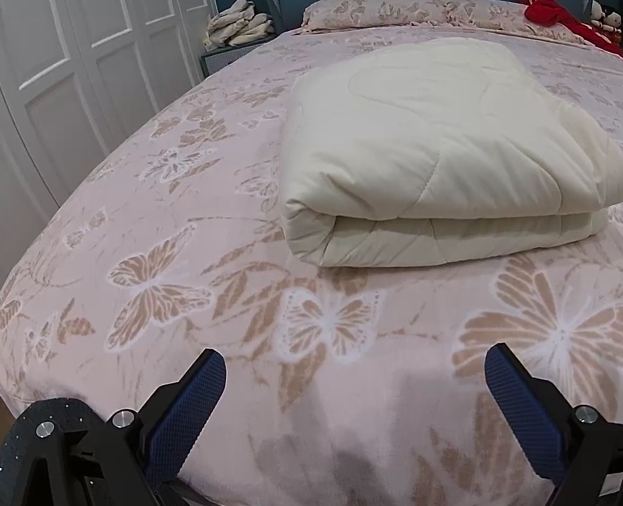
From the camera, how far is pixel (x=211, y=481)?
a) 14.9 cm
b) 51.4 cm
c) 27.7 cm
a

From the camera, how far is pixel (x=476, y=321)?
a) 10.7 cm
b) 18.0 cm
b

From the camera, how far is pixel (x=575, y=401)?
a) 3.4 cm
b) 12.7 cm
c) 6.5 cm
b

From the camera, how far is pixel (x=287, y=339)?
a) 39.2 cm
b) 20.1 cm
b

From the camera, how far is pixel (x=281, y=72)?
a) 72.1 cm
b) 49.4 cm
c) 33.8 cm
a

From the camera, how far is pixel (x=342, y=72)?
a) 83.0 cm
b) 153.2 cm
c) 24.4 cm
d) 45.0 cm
c

